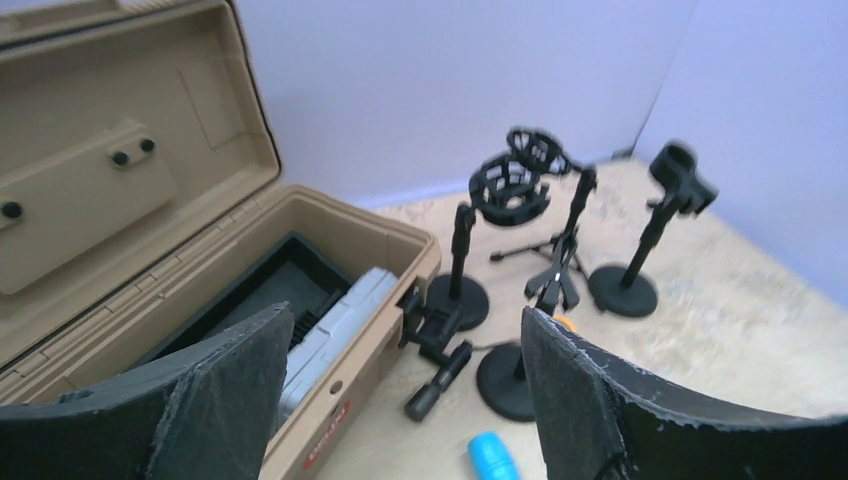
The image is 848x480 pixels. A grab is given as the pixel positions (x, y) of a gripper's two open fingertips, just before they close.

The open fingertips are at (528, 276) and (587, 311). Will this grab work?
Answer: Yes

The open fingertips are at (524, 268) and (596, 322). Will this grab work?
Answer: Yes

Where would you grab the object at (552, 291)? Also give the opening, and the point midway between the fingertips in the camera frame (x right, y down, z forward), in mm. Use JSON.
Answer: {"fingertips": [[545, 264], [566, 316]], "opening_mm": 69, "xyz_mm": [123, 45, 424]}

